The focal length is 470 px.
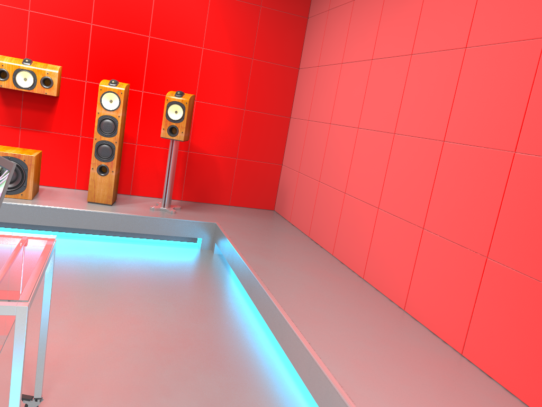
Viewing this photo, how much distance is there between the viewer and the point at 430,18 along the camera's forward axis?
2.81 meters

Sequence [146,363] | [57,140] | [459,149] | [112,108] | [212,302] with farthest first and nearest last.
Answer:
[57,140] > [112,108] > [212,302] > [459,149] > [146,363]

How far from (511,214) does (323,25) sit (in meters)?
2.86

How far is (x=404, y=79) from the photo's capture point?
3.00 metres

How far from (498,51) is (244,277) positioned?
1956 mm

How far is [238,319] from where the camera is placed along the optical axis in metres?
2.84

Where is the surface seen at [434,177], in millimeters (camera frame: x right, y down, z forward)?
(914, -146, 2618)

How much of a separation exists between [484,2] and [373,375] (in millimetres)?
1912

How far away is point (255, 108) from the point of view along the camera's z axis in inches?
188

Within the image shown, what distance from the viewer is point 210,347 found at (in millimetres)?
2452

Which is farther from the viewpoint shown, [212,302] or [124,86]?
[124,86]

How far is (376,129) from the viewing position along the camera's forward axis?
10.7ft

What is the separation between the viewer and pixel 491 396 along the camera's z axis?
6.38 ft

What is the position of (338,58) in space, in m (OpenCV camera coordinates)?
(0.57, -1.22, 3.96)

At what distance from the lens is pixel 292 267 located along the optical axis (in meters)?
3.20

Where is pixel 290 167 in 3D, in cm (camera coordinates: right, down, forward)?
(20, -36, 474)

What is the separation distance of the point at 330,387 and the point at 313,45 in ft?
11.4

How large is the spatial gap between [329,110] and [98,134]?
1.95 m

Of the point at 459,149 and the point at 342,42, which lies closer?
the point at 459,149

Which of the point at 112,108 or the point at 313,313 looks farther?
the point at 112,108

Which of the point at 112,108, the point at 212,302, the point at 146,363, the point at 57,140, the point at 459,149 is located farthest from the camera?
the point at 57,140

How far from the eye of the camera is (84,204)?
3911mm

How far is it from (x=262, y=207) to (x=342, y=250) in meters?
1.65
